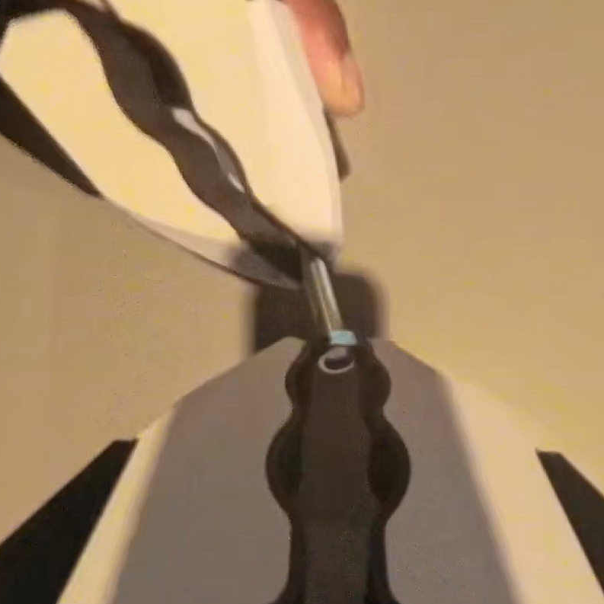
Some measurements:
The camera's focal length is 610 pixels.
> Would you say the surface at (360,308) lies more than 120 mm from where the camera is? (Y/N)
Y
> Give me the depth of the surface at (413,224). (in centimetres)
23.6 cm
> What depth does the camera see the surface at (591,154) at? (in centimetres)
23.3 cm
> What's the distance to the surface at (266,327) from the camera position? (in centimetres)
23.3 cm
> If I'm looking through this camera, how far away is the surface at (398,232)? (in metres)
0.235 m
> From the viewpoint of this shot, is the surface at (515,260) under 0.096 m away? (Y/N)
N
